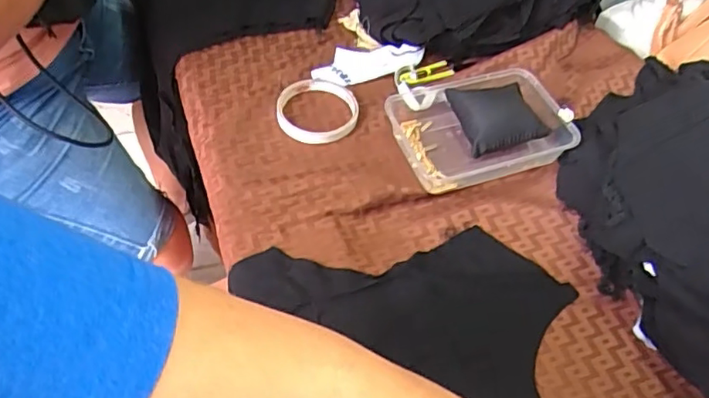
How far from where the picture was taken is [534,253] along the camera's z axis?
21.55 inches

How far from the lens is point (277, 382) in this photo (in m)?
0.22

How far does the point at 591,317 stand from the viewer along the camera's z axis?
20.08 inches

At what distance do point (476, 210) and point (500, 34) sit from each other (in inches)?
9.22

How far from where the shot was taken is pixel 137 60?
36.77 inches

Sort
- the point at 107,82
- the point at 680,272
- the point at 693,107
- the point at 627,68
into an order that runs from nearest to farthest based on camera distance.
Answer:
the point at 680,272
the point at 693,107
the point at 627,68
the point at 107,82

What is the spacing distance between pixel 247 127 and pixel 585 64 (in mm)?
405

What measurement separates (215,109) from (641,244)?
0.42 metres

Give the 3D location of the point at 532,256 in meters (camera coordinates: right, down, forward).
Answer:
(0.170, 0.055, 0.546)

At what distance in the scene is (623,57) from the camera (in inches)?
27.20

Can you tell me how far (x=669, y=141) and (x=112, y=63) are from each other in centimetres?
76.4

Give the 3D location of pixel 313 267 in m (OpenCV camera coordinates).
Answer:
(-0.036, 0.060, 0.500)

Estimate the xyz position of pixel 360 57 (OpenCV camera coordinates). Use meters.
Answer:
(0.007, -0.163, 0.657)

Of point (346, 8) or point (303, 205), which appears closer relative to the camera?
point (303, 205)

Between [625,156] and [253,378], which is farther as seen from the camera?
[625,156]

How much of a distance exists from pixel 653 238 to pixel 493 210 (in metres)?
0.15

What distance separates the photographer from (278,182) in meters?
0.55

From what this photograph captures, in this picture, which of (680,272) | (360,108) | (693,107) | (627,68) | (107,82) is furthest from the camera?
(107,82)

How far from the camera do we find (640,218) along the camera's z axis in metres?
0.46

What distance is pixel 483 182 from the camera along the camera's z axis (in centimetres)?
57.9

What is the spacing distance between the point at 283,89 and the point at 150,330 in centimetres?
44.4

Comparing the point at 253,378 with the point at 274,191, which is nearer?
the point at 253,378

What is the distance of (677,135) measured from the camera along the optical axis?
1.578ft
